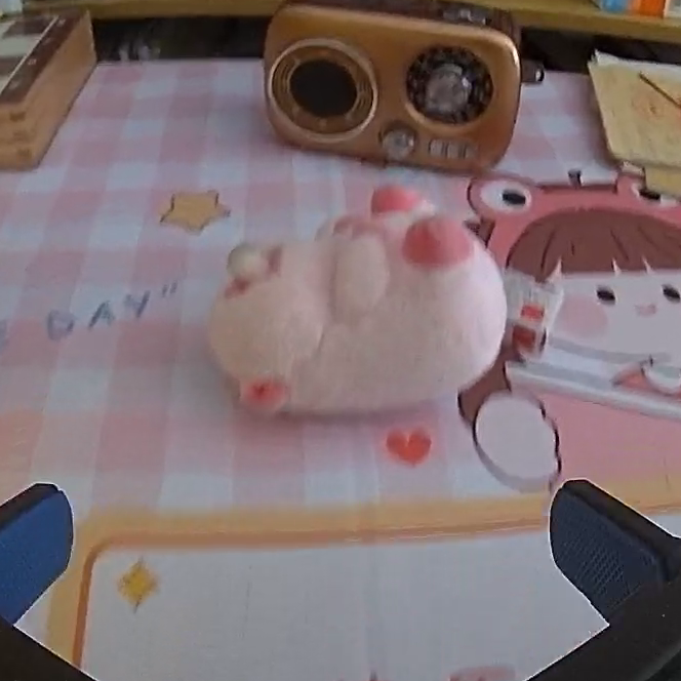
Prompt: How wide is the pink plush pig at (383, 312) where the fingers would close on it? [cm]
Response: 6.8 cm

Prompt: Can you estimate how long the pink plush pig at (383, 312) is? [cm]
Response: 10.2 cm

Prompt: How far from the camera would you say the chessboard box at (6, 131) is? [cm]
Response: 40.7 cm

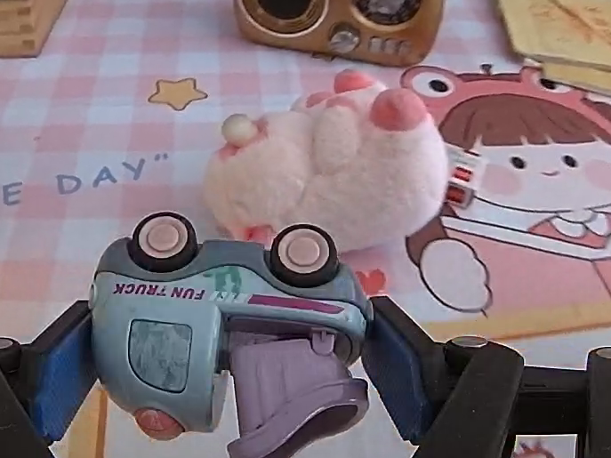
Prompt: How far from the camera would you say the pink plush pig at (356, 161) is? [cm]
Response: 26.9 cm

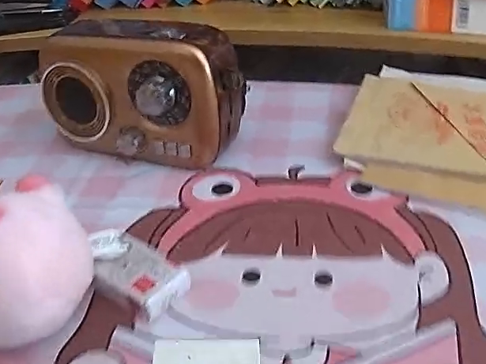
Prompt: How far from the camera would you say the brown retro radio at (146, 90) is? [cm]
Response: 34.9 cm

